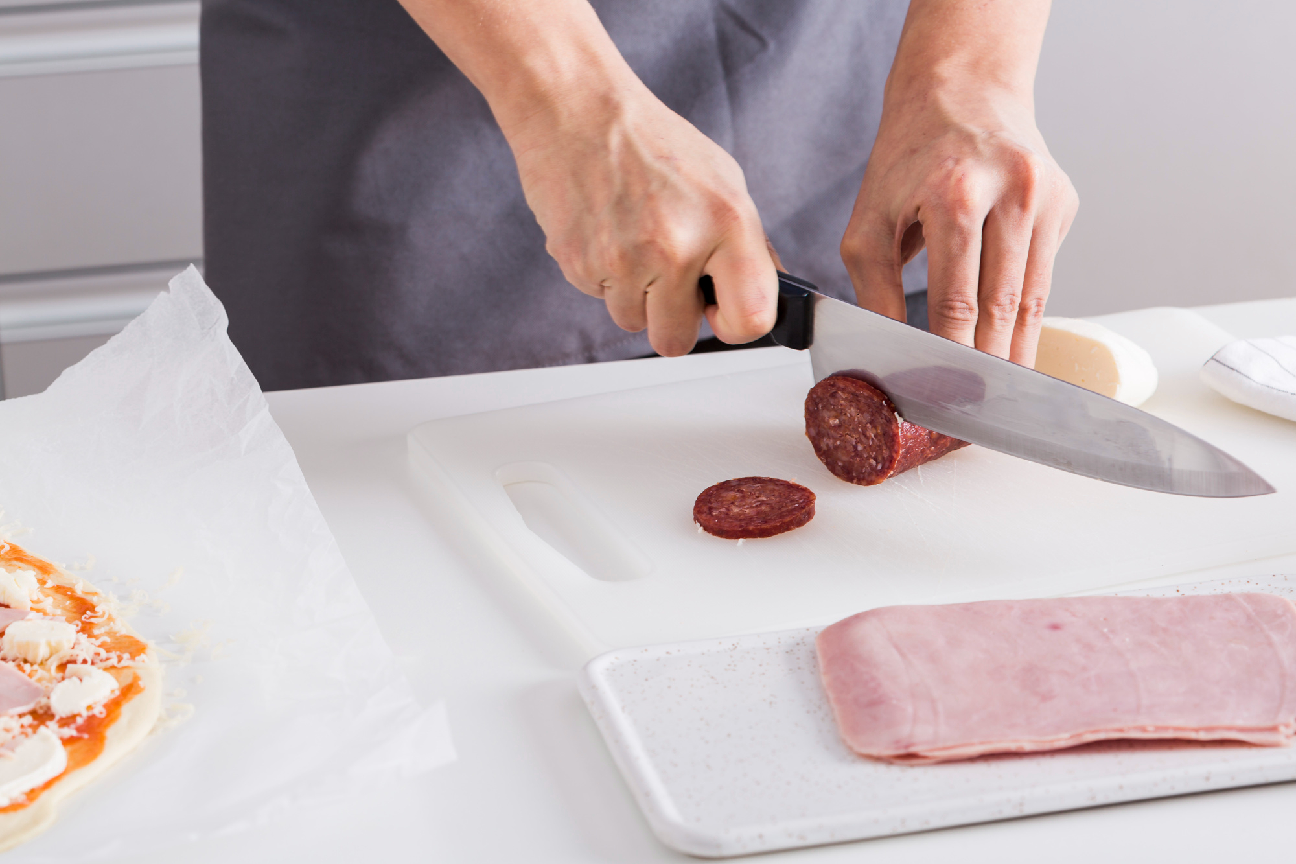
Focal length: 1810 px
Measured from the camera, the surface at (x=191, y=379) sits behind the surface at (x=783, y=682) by 13.8 centimetres.
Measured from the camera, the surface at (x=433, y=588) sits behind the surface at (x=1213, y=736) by 12.2 centimetres.
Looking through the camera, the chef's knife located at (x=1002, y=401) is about 71.4 centimetres away.
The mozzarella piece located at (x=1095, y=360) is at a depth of 80.3 centimetres.
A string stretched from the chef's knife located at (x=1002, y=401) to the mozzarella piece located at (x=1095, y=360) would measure 10.8 centimetres.
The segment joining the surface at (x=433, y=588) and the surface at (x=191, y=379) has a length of 14.3 centimetres.
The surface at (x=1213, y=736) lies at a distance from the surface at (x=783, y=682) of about 13.7 centimetres.
